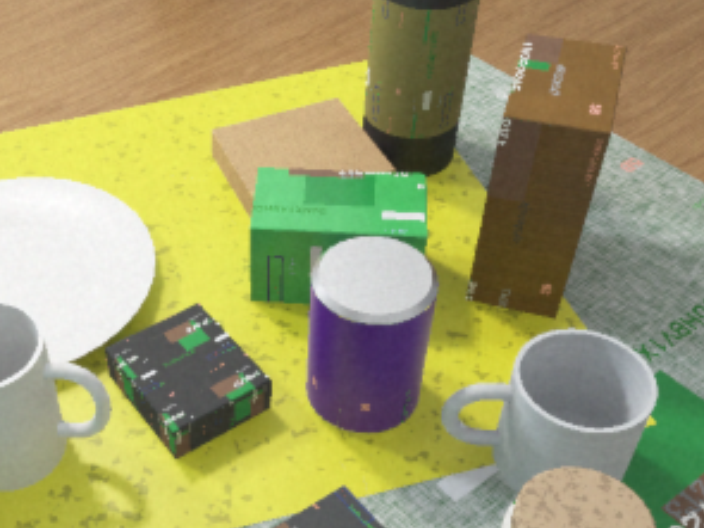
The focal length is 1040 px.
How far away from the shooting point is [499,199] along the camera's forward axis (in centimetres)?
70.4

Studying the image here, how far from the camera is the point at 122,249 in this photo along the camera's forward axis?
772mm

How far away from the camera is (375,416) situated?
0.66 meters

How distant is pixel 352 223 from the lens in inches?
28.21

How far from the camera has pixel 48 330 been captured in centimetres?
71.6

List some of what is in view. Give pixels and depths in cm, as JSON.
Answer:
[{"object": "can", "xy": [368, 333], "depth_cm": 60.7}, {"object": "box", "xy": [545, 173], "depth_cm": 68.3}]

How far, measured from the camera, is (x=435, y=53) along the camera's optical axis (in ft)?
2.59

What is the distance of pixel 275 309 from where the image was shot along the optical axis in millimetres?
752

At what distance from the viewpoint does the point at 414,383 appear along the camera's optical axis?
65.9 centimetres

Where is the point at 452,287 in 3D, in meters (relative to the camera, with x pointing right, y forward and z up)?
(0.070, 0.779, -0.018)

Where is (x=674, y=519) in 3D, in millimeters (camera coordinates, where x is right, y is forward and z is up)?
(186, 648, -152)
